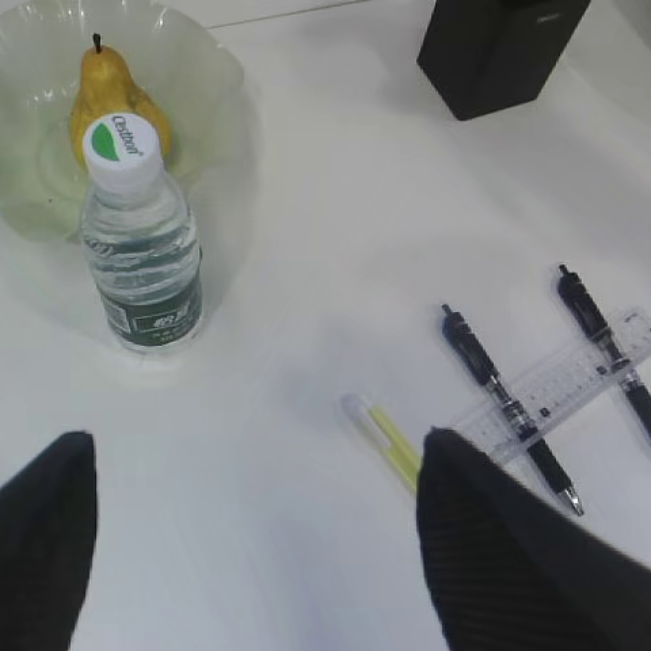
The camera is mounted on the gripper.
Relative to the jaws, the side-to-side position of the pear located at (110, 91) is 9.0 cm to the left.
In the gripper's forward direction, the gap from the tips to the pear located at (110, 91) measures 34.7 cm.
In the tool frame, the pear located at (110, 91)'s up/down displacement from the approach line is 4.5 cm up.
